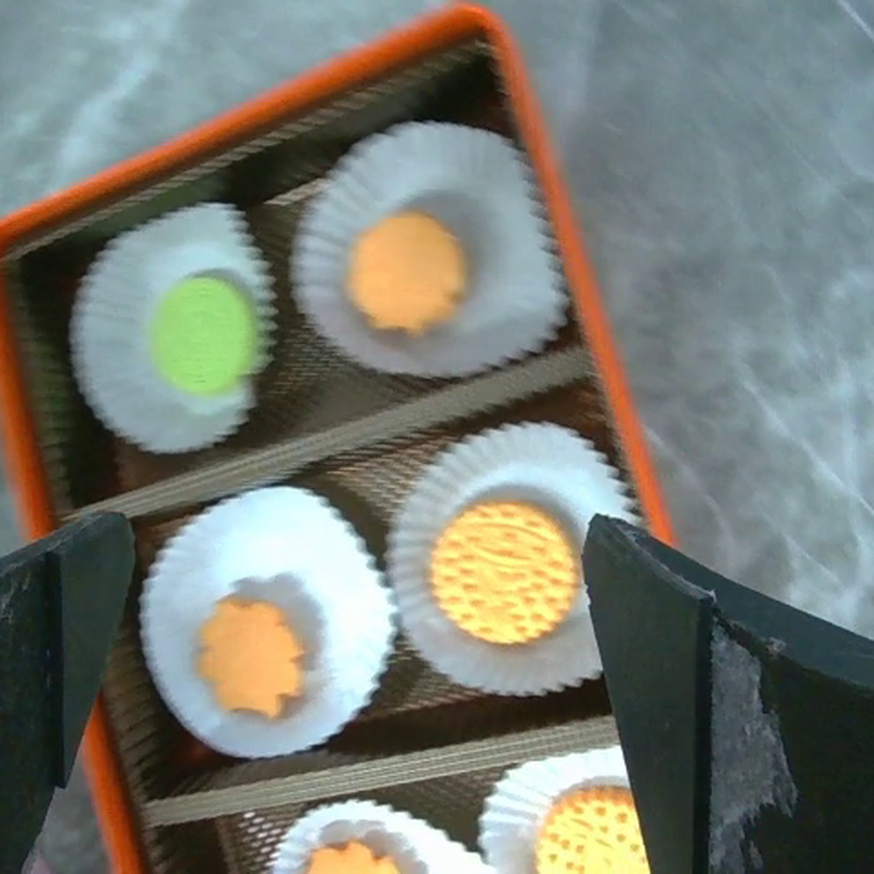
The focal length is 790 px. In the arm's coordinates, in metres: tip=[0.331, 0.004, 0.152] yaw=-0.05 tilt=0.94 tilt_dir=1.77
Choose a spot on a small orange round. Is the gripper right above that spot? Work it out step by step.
Small orange round: pixel (505, 554)
Spot straight below the gripper: (490, 499)
Error right in the picture: about 0.006 m
Error up in the picture: about -0.018 m
Picture right, in the arm's axes = (cos(yaw), sin(yaw)) = (cos(-0.05), sin(-0.05)) = (0.999, -0.050)
Picture up, in the arm's axes = (-sin(yaw), cos(yaw)) = (0.050, 0.999)
Move = error right * picture right + error up * picture up = 0.006 * (0.999, -0.050) + (-0.018) * (0.050, 0.999) = (0.005, -0.018) m
Goal = tip + move = (0.331, 0.004) + (0.005, -0.018) = (0.336, -0.014) m
Length of the move = sqrt(0.005^2 + (-0.018)^2) = 0.019 m
Lined up (within 0.02 m)? 0.019 < 0.02, so yes
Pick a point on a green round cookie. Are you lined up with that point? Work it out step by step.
Green round cookie: pixel (204, 337)
Spot straight below the gripper: (490, 499)
Error right in the picture: about -0.106 m
Error up in the picture: about 0.059 m
Picture right, in the arm's axes = (cos(yaw), sin(yaw)) = (cos(-0.05), sin(-0.05)) = (0.999, -0.050)
Picture up, in the arm's axes = (-sin(yaw), cos(yaw)) = (0.050, 0.999)
Move = error right * picture right + error up * picture up = -0.106 * (0.999, -0.050) + 0.059 * (0.050, 0.999) = (-0.103, 0.064) m
Goal = tip + move = (0.331, 0.004) + (-0.103, 0.064) = (0.228, 0.068) m
Length of the move = sqrt((-0.103)^2 + 0.064^2) = 0.121 m
Lined up (within 0.02 m)? 0.121 >= 0.02, so no
